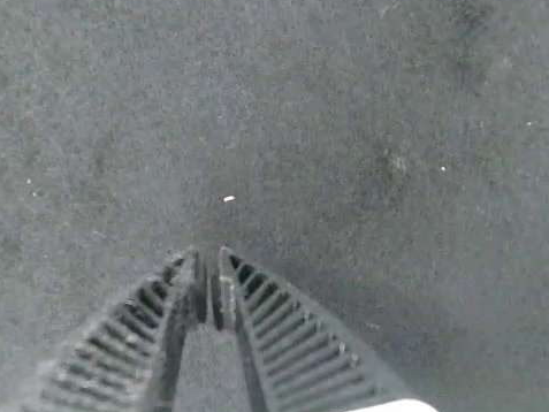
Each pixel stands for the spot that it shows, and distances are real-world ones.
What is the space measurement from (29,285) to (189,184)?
50 millimetres

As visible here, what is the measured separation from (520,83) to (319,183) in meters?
0.069

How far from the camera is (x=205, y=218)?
14.4 cm

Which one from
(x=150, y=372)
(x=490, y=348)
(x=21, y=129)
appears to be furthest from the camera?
(x=490, y=348)

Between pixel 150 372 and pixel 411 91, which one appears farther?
pixel 411 91

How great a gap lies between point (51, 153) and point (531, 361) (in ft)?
0.493

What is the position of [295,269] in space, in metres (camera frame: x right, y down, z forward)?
(0.006, 0.018, 0.148)

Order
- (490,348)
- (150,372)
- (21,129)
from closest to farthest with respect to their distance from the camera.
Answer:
(150,372) < (21,129) < (490,348)

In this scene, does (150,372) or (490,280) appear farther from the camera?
(490,280)

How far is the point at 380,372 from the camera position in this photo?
3.51 inches

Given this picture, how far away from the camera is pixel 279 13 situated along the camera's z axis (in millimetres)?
148

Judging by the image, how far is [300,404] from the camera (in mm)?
84

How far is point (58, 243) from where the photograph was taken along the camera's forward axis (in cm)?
13.7

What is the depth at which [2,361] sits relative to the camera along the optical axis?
13.5cm

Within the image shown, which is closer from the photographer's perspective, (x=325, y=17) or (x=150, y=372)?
(x=150, y=372)

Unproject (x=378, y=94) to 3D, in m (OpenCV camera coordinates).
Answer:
(0.030, -0.032, 0.153)

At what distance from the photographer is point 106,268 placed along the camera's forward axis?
0.457ft

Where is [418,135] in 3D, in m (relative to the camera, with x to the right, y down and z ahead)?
(0.042, -0.021, 0.155)

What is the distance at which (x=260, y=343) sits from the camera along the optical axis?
97mm

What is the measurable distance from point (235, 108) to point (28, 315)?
7.9 cm

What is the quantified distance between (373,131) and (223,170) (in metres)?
0.045

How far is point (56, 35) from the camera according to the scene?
0.451 ft

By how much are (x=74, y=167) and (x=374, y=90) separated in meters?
0.087
